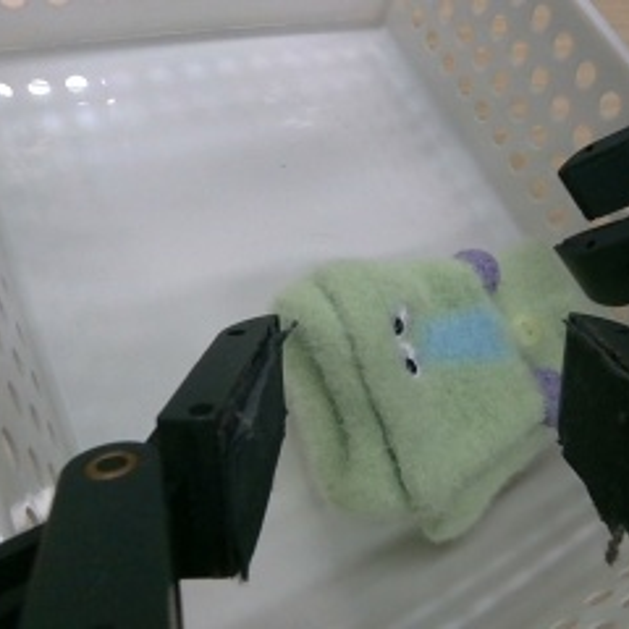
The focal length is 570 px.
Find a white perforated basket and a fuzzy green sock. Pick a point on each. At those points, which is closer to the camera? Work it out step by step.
White perforated basket: at (137, 153), depth ≈ 21.8 cm
Fuzzy green sock: at (423, 347), depth ≈ 16.5 cm
Compare the depths: 16.5 < 21.8
Closer: fuzzy green sock
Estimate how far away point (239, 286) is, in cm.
20.5
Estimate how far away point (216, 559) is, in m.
0.071
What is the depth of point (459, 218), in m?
0.251
